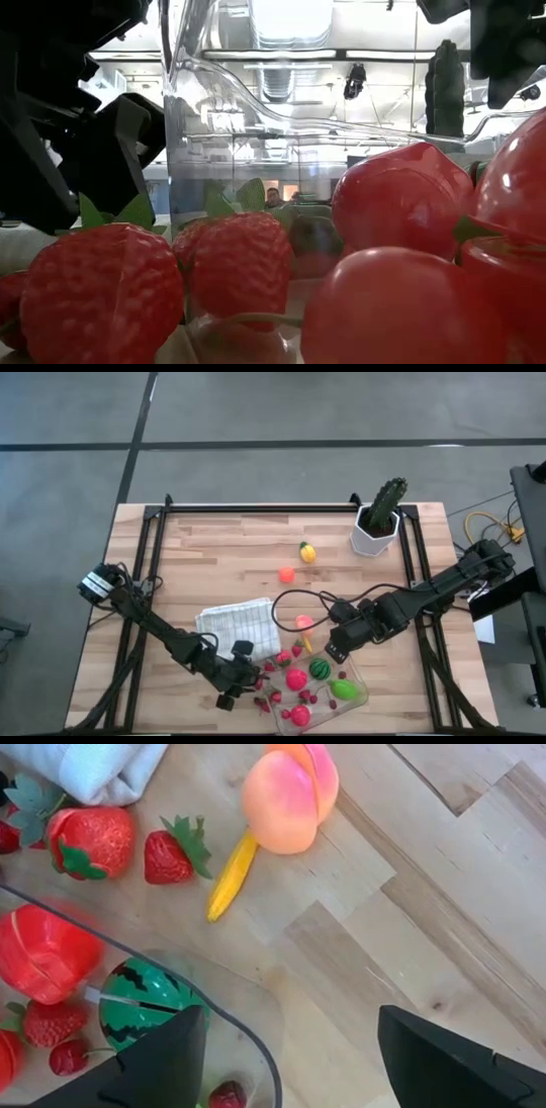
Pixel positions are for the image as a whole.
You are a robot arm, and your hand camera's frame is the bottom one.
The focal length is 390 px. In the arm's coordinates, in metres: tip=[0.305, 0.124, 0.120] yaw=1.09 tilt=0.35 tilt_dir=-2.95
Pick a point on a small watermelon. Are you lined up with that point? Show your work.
Small watermelon: at (141, 1007)
Where the gripper would land: (330, 968)
Error right in the picture ≈ -0.089 m
Error up in the picture ≈ -0.015 m
Picture right, in the arm's axes = (cos(yaw), sin(yaw)) = (cos(1.09), sin(1.09)) = (0.462, 0.887)
Picture up, in the arm's axes = (-sin(yaw), cos(yaw)) = (-0.887, 0.462)
Move = error right × picture right + error up × picture up = -0.089 × (0.462, 0.887) + (-0.015) × (-0.887, 0.462) = (-0.028, -0.086) m
Target = tip + move = (0.305, 0.124) + (-0.028, -0.086) = (0.277, 0.038) m
Length of the move = √((-0.028)² + (-0.086)²) = 0.090 m
Lined up (within 0.02 m)? 0.090 ≥ 0.02, so no
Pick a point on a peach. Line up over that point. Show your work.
Peach: at (292, 787)
Where the gripper would land: (330, 968)
Error right in the picture ≈ -0.019 m
Error up in the picture ≈ 0.094 m
Picture right, in the arm's axes = (cos(yaw), sin(yaw)) = (cos(1.09), sin(1.09)) = (0.462, 0.887)
Picture up, in the arm's axes = (-sin(yaw), cos(yaw)) = (-0.887, 0.462)
Move = error right × picture right + error up × picture up = -0.019 × (0.462, 0.887) + 0.094 × (-0.887, 0.462) = (-0.092, 0.027) m
Target = tip + move = (0.305, 0.124) + (-0.092, 0.027) = (0.213, 0.151) m
Length of the move = √((-0.092)² + 0.027²) = 0.096 m
Already lined up (within 0.02 m)? 0.096 ≥ 0.02, so no
